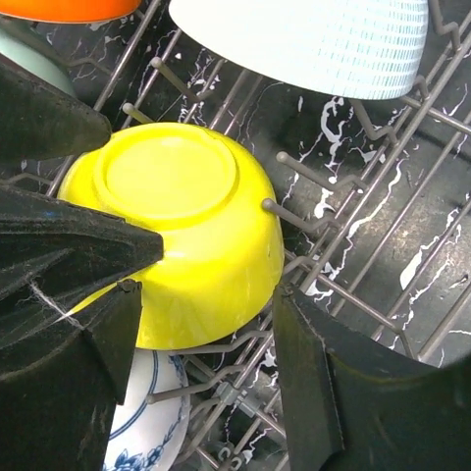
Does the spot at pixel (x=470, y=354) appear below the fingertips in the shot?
Yes.

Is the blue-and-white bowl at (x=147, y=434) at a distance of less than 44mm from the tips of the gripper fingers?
No.

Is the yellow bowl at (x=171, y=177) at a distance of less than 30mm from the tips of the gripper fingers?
No.

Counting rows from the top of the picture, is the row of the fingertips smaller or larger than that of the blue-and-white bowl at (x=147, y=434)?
Smaller.

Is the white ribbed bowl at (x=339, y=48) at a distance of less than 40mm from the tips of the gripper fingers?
No.

